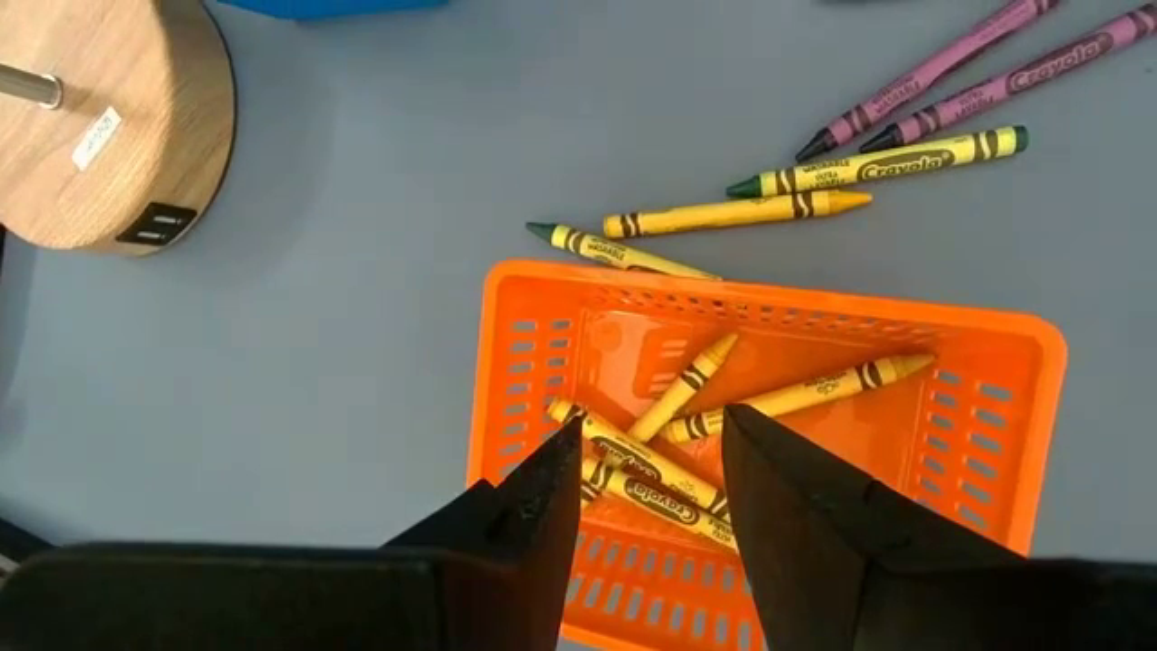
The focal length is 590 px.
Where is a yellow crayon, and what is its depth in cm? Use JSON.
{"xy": [696, 373], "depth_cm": 20.9}
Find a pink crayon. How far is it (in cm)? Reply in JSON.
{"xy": [986, 93], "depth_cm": 18.2}
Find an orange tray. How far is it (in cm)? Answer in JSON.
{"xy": [592, 335], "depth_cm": 23.0}
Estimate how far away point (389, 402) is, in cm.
26.1
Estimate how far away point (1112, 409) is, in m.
0.183
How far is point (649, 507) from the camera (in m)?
0.213
